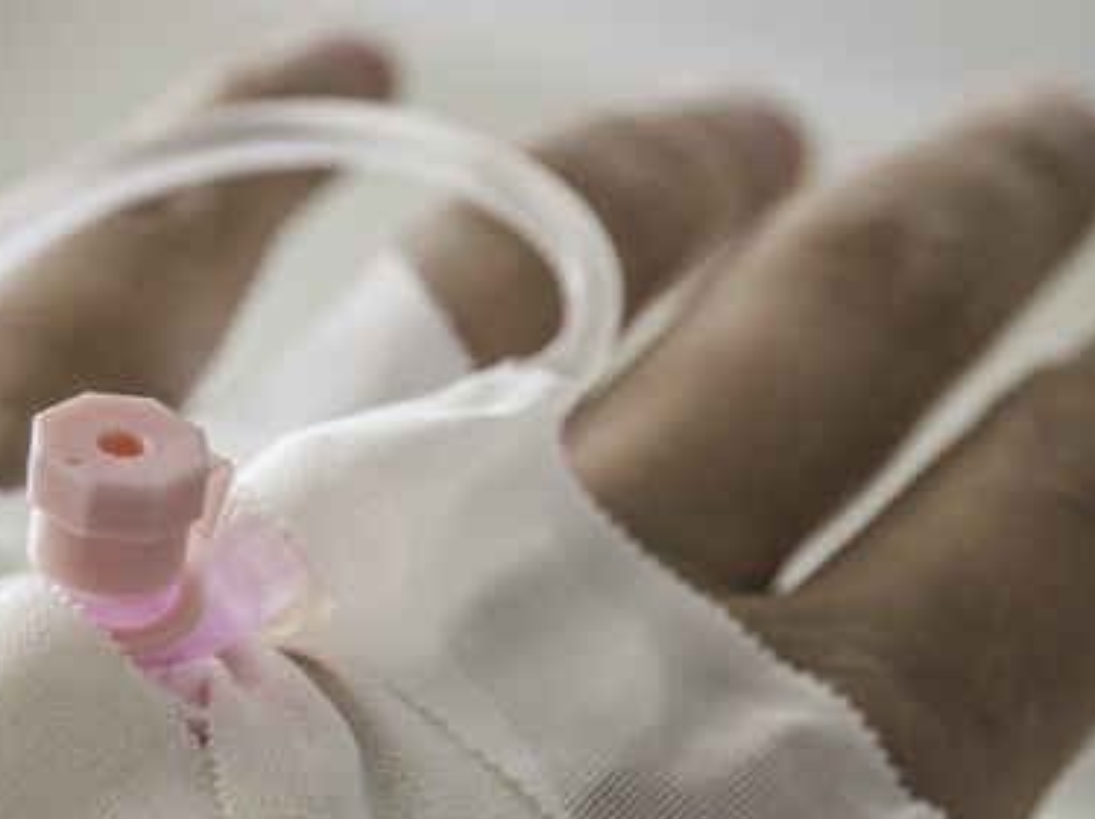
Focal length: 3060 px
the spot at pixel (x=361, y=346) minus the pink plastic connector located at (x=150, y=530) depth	1.7 inches.
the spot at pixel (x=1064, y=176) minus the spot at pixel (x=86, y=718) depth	2.5 inches.
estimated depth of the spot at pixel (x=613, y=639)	6.1 inches.
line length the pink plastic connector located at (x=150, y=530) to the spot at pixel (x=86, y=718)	0.4 inches.
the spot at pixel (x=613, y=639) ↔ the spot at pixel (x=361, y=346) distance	1.1 inches.
